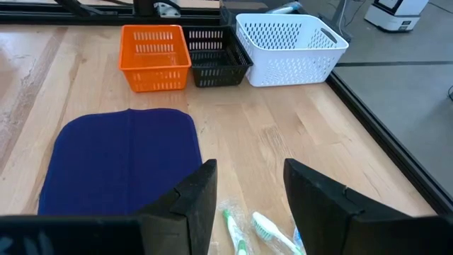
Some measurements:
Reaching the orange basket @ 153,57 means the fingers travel 16.4cm left, 2.7cm up and 40.0cm forward.
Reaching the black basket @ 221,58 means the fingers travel 2.6cm left, 2.3cm up and 43.4cm forward.
